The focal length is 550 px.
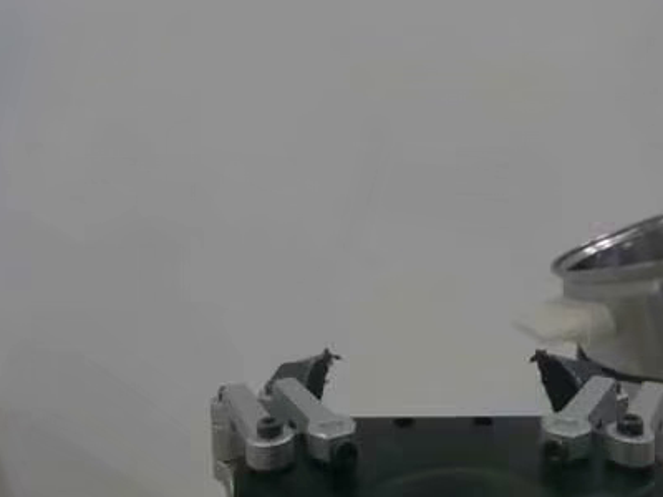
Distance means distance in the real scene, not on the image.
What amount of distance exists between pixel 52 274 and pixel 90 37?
0.253m

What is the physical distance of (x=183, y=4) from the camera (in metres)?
0.560

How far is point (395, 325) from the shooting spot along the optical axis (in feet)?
1.871

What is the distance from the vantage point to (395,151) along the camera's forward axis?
0.543 metres

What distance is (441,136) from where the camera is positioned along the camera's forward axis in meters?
0.531

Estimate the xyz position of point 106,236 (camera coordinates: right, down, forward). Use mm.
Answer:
(-235, -14, 615)

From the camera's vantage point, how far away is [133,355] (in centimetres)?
62.9

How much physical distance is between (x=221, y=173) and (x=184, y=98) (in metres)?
0.083

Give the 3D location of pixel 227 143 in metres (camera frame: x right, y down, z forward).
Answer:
(-0.104, -0.108, 0.574)

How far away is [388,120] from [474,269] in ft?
0.570

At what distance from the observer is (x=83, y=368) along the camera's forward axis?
2.109 ft

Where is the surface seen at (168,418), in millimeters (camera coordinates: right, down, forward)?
(-177, 187, 632)

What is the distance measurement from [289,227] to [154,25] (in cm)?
24.2

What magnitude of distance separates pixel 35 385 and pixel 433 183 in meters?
0.495

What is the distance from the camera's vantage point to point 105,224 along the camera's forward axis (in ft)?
2.011

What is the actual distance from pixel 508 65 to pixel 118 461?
0.599 metres

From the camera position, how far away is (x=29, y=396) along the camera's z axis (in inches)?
26.01

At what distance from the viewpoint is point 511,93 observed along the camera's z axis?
51.1 centimetres
